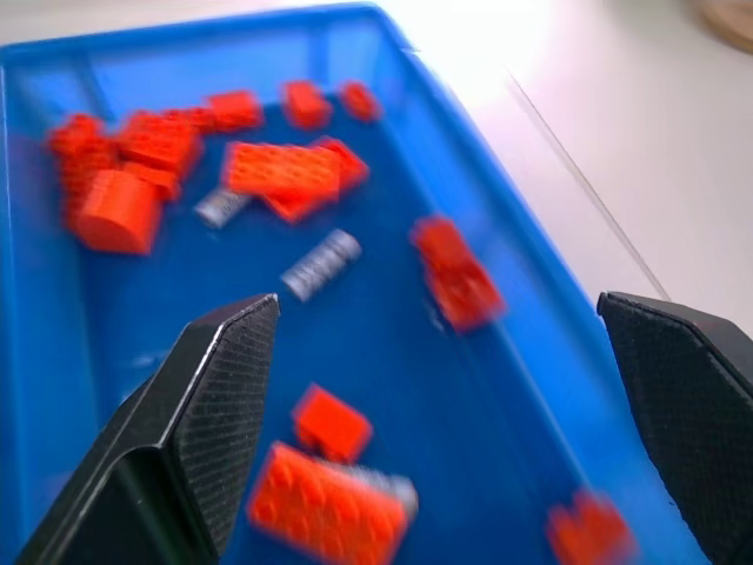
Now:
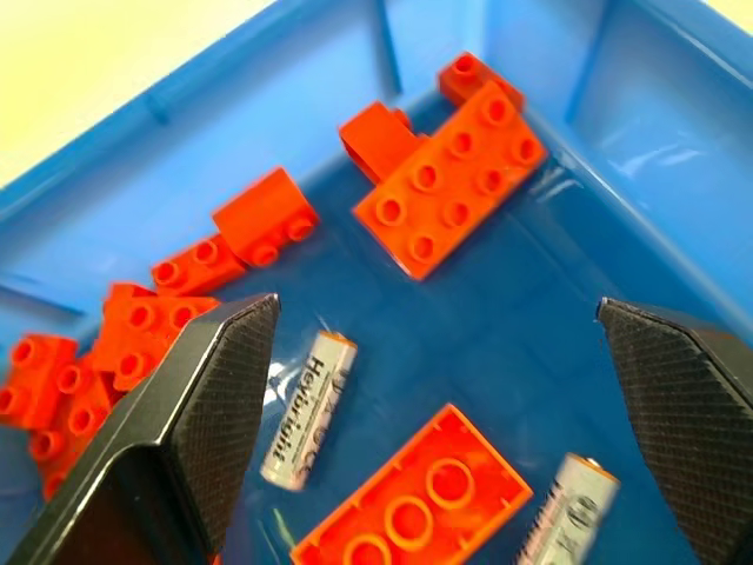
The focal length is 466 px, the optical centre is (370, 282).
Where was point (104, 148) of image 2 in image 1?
[152, 55]
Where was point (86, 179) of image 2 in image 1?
[136, 65]
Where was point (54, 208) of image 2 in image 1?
[113, 71]
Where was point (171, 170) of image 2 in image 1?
[176, 83]
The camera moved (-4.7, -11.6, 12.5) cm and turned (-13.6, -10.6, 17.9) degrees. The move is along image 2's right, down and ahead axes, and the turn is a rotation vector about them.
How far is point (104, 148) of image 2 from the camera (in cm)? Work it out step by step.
In image 1: (152, 55)
Lens distortion: small
Without the rotation = (152, 55) rotated by (13.6, 10.6, -17.9) degrees = (150, 1)
Disparity in y = 1 - 148 = -147 px
Pixels from centre = 1 - 282 = -281 px
Depth = (focal length · move down - pixels from centre · move ahead) / disparity = (466 · (-11.6) - (-281) · 12.5) / (-147) = (-5405.6 - (-3512.5)) / (-147) = -1893.1 / (-147) = 12.9 cm
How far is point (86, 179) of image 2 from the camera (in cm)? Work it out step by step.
In image 1: (136, 65)
Lens distortion: small
Without the rotation = (136, 65) rotated by (13.6, 10.6, -17.9) degrees = (140, 19)
Disparity in y = 19 - 179 = -160 px
Pixels from centre = 19 - 282 = -263 px
Depth = (focal length · move down - pixels from centre · move ahead) / disparity = (466 · (-11.6) - (-263) · 12.5) / (-160) = (-5405.6 - (-3287.5)) / (-160) = -2118.1 / (-160) = 13.2 cm
